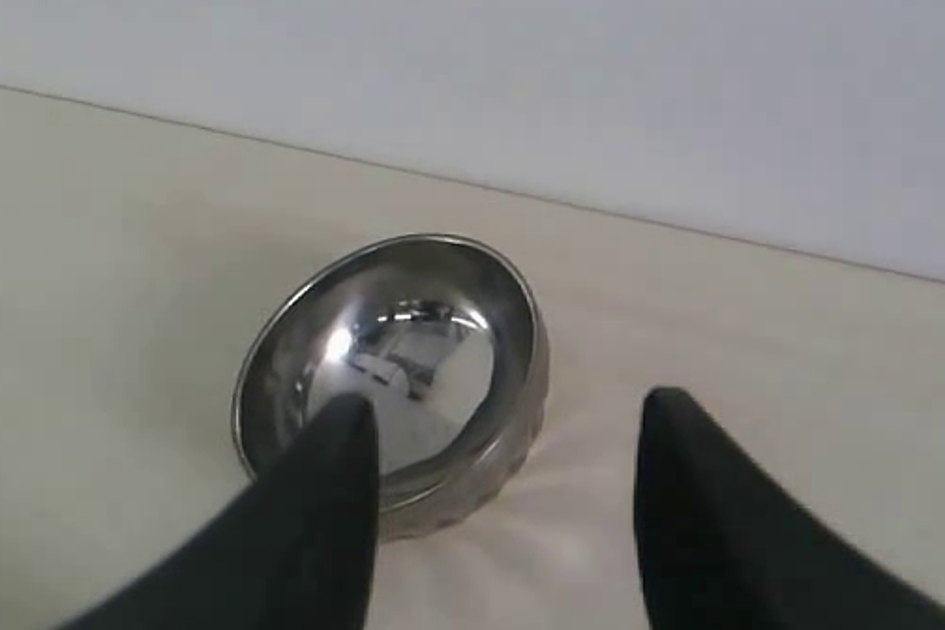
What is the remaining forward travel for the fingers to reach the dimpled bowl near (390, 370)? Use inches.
Approximately 10.2in.
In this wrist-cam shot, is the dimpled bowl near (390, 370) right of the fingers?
no
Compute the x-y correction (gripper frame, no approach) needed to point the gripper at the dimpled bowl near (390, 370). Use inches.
Left by 1.9in, down by 5.5in.
